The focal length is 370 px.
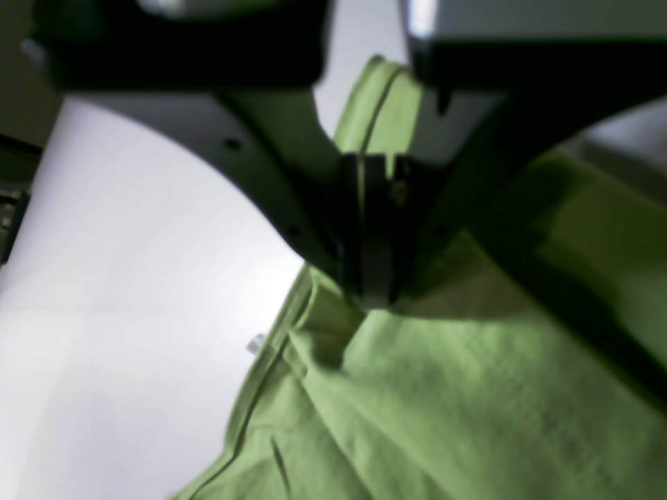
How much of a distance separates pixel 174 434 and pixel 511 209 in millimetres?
203

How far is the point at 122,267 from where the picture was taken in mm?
322

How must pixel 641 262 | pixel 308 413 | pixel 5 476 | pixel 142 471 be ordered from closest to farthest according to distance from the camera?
pixel 641 262
pixel 308 413
pixel 142 471
pixel 5 476

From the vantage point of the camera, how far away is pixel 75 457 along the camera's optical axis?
302 millimetres

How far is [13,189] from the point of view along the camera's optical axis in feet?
6.304

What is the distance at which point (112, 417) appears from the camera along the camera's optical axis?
0.268 meters

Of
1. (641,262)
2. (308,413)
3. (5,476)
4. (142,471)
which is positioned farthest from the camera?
(5,476)

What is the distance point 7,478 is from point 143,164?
404 millimetres

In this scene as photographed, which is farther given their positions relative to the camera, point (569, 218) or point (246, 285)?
point (246, 285)

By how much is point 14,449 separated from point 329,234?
1.801 feet

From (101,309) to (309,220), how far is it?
12.59 inches

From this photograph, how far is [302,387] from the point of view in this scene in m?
0.145

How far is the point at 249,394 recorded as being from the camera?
168mm

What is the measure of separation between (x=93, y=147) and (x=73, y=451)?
34.8cm

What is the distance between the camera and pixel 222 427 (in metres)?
0.180

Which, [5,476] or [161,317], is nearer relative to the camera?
[161,317]

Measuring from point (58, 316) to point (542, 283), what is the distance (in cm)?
47.7

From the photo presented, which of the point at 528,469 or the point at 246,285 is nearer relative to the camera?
the point at 528,469

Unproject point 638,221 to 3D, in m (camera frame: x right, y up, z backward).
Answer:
(0.076, 0.007, -0.088)

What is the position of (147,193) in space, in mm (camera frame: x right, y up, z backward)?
(-151, 46, -322)

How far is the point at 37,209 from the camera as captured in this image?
2.172ft

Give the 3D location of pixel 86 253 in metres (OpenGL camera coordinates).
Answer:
(-0.247, -0.003, -0.402)

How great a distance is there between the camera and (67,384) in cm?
35.2
